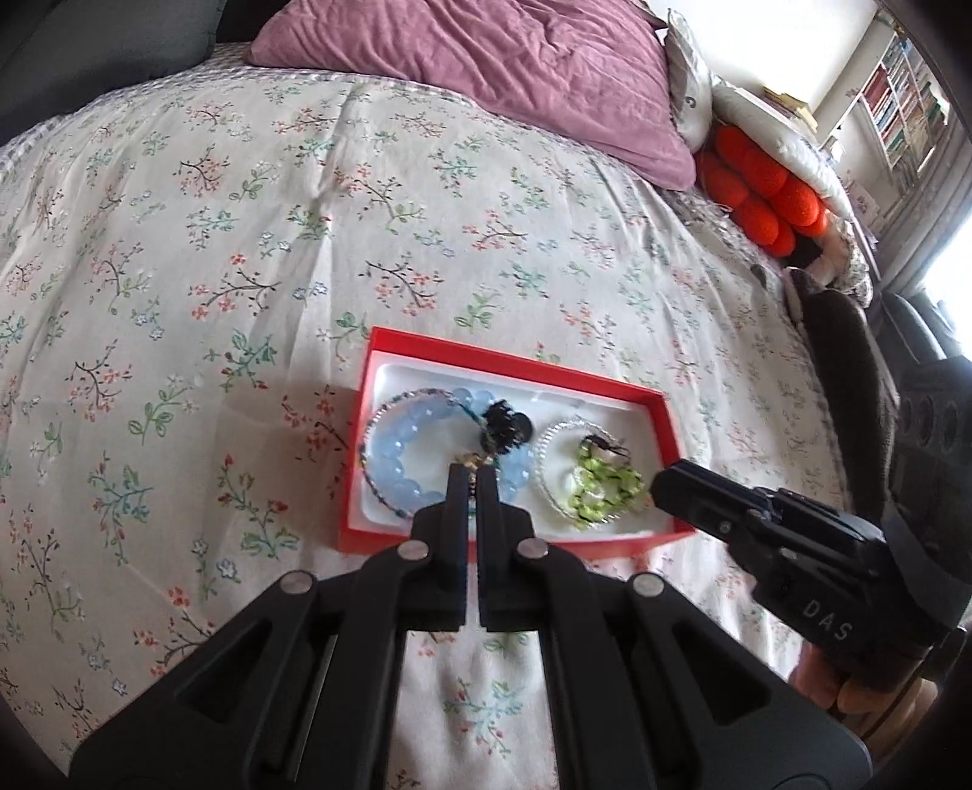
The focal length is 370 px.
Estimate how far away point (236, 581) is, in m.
0.125
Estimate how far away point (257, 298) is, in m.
0.197
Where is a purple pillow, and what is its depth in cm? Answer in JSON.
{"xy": [582, 70], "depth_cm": 43.9}
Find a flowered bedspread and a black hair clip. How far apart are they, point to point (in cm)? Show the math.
Flowered bedspread: pixel (211, 237), depth ≈ 20.2 cm
Black hair clip: pixel (508, 429), depth ≈ 15.9 cm
Gap in the image plane ≈ 23.3 cm
Depth gap = 20.2 - 15.9 = 4.3 cm
Straight-line distance = √(gap in the image plane² + depth gap²) = √(23.3² + 4.3²) = 23.7 cm
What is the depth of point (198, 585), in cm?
11.6
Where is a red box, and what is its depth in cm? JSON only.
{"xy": [359, 536], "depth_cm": 11.9}
